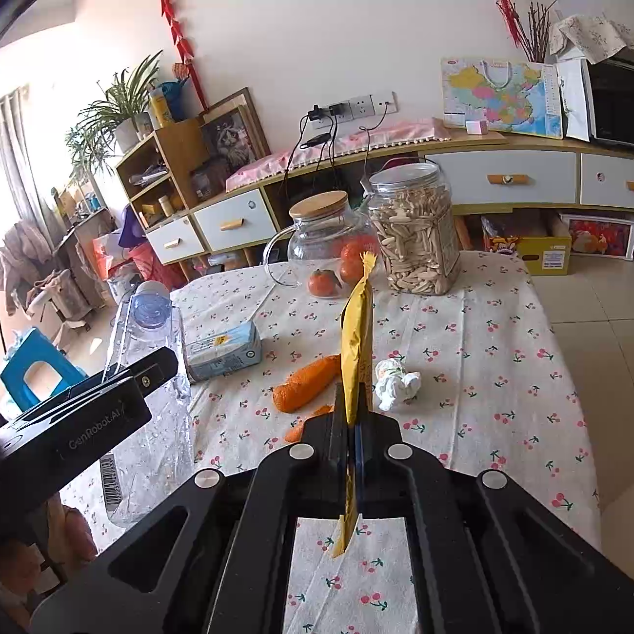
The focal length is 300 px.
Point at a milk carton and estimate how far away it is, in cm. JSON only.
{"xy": [224, 351], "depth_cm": 34.2}
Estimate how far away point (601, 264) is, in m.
0.753
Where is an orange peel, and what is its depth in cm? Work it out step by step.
Position in the image: (309, 383)
Opposite edges: (298, 369), (319, 395)
Apparent size = sqrt((319 - 298)^2 + (395 - 369)^2) = 33 px
Real size: about 3.4 cm
Distance from the camera = focal length * real size / apparent size = 300 * 3.4 / 33 = 30.9 cm
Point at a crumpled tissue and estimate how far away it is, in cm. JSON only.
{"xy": [397, 383], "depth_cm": 25.3}
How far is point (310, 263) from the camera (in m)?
0.406
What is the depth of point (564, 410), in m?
0.208
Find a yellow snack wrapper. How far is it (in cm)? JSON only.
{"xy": [356, 342], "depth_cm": 11.3}
